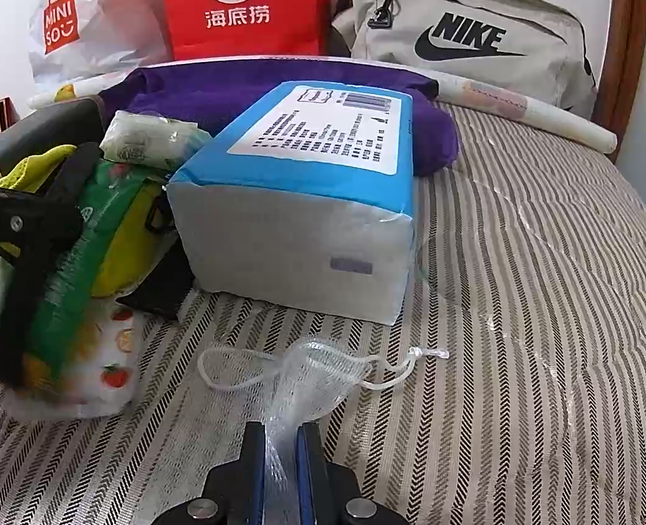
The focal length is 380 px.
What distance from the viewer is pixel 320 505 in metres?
0.073

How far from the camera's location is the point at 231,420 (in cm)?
12.2

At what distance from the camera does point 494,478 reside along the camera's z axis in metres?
0.108

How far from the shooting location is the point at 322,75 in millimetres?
410

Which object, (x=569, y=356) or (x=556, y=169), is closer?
(x=569, y=356)

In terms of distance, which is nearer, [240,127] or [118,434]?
[118,434]

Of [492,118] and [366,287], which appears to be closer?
[366,287]

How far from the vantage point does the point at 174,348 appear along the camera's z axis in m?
0.144

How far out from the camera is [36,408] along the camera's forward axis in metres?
0.114

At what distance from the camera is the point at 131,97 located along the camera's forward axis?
0.397m

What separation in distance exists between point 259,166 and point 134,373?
9.3 cm

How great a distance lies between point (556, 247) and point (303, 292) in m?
0.178

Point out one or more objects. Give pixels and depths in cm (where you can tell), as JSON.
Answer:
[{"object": "blue tissue pack", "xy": [303, 187], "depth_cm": 12.4}, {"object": "white mesh pouch", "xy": [309, 376]}, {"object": "striped bed cover", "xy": [551, 317], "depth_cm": 16.9}]

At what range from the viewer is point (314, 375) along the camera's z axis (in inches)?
5.38

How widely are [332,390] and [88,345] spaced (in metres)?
0.103

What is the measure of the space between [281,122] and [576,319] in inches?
6.95

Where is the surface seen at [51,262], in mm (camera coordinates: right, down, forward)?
(-110, -5, 128)

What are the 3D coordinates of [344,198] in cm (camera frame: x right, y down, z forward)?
(0.7, -2.1, 12.2)
